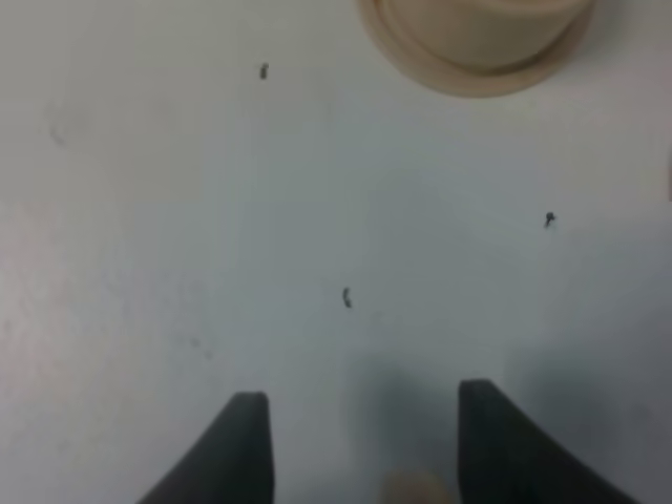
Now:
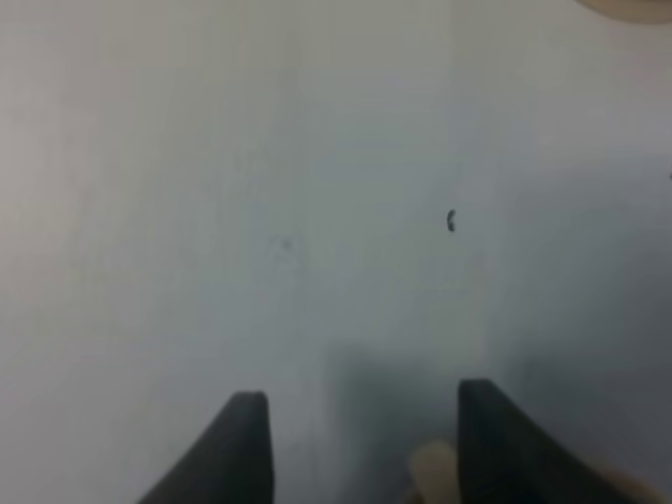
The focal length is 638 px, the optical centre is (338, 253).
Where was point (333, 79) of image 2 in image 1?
[231, 205]
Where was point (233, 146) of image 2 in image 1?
[149, 276]
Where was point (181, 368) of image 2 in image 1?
[122, 491]
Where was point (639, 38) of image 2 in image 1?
[498, 128]
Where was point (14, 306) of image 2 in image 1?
out of view
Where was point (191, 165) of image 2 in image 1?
[113, 299]
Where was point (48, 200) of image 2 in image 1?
out of view
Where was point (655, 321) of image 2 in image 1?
[568, 379]
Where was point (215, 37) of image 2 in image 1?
[123, 186]
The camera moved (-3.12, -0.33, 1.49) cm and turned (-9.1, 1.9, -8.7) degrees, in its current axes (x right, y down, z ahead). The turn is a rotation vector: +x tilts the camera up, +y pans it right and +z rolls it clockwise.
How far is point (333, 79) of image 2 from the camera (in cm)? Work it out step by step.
In image 1: (231, 205)
Lens distortion: small
With the camera's turn undone = (231, 205) rotated by (9.1, -1.9, 8.7) degrees = (223, 83)
Shift in x = 223 - 333 = -110 px
Pixels from centre = 223 - 338 = -115 px
Depth = (focal length * move right - pixels from centre * move ahead) / shift = (638 * (-3.12) - (-115) * 1.49) / (-110) = (-1990.56 - (-171.35)) / (-110) = -1819.21 / (-110) = 16.5 cm
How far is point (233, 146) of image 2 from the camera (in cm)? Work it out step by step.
In image 1: (149, 276)
Lens distortion: small
With the camera's turn undone = (149, 276) rotated by (9.1, -1.9, 8.7) degrees = (130, 143)
Shift in x = 130 - 233 = -103 px
Pixels from centre = 130 - 338 = -208 px
Depth = (focal length * move right - pixels from centre * move ahead) / shift = (638 * (-3.12) - (-208) * 1.49) / (-103) = (-1990.56 - (-309.92)) / (-103) = -1680.64 / (-103) = 16.3 cm
